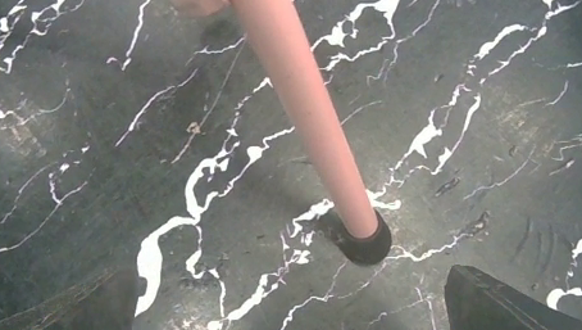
By my estimate, pixel column 146, row 180 is 26.7 cm from the camera.
By my estimate, pixel column 21, row 211 is 26.9 cm from the camera.
By my estimate, pixel column 68, row 308 is 10.7 cm from the camera.
By my estimate, pixel column 132, row 37 is 28.5 cm from the camera.
By my estimate, pixel column 482, row 285 is 12.1 cm from the camera.
By my estimate, pixel column 121, row 215 is 26.4 cm from the camera.
The depth of pixel column 128, row 199 is 26.5 cm.
